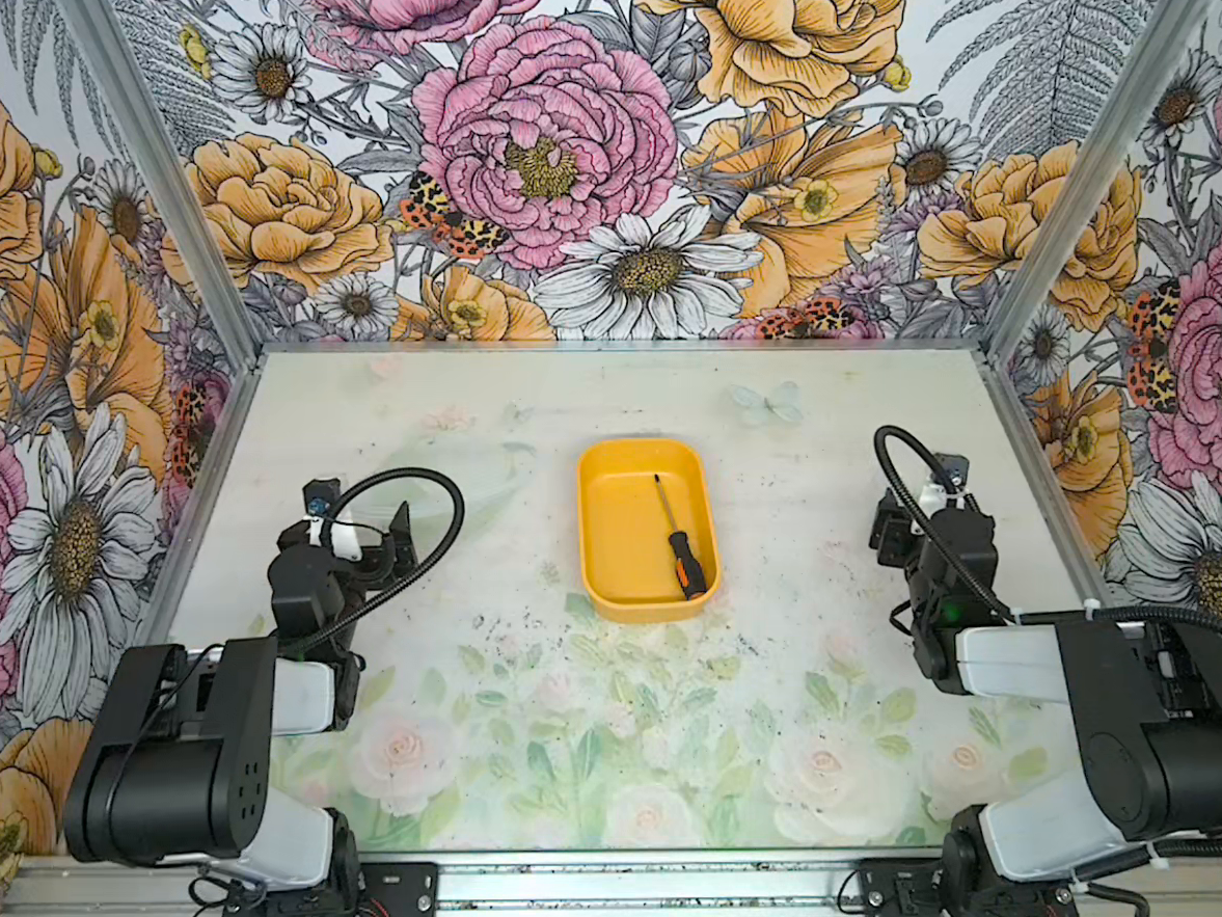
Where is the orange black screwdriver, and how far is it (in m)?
(693, 585), 0.945 m
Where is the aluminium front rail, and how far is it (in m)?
(486, 906), 0.766 m
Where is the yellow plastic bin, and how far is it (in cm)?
(627, 564), 98.4 cm
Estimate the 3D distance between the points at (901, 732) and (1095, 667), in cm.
41.6
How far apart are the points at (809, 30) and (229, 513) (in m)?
0.947
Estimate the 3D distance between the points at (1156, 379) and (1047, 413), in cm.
23.4
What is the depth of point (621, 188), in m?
1.067
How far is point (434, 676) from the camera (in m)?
0.905
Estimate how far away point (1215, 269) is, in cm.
84.9
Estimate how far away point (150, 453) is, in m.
1.011
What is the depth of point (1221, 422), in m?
0.843
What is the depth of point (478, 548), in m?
1.022
